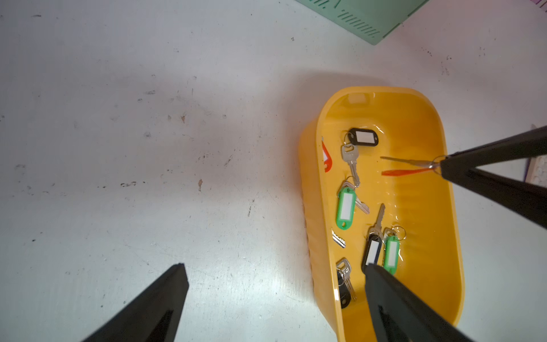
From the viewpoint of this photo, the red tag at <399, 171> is 10.0 inches away.
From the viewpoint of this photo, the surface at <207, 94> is 7.7 inches away.
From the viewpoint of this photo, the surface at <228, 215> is 7.7 inches away.
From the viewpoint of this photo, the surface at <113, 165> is 6.6 inches away.
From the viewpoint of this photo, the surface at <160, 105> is 7.2 inches away.
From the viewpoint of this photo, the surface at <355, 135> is 9.7 inches away.
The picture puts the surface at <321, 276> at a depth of 7.2 inches.
